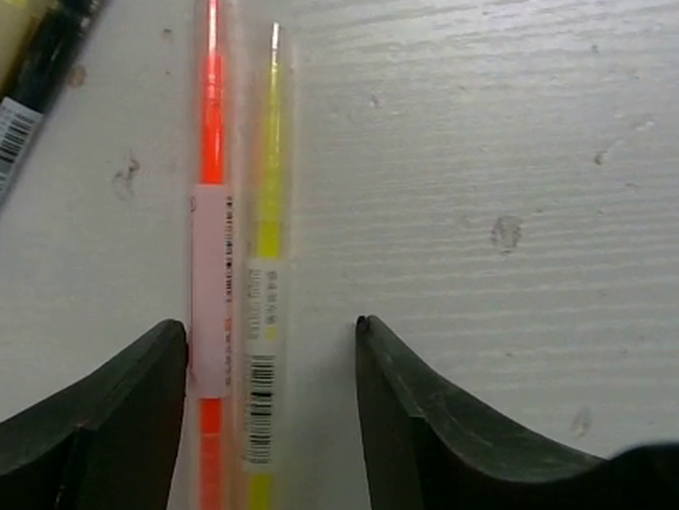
Report the depth value at the point at <671, 387>. (Unit: metres) No need to be exact. Digits only.
0.15

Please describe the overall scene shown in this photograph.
Two slender, brightly coloured items, one orange-red and one yellow, lie side by side on a pale, marked surface, each bearing a printed label. The dark fingers of a gripper extend from the lower edge of the view, and part of a dark object with a barcode label is visible in the upper left corner.

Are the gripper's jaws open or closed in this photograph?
The gripper's jaws are open.

How far does the point at <532, 231> lie from the point of view of this shot, in metres? No need to be exact. Digits only.
0.15

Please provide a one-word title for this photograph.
Sticks

Compute the depth of the table seen at <556, 44> in camera coordinates. (Unit: metres) No need to be exact. Digits only.
0.15

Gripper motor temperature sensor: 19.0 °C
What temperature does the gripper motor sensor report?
19.0 °C

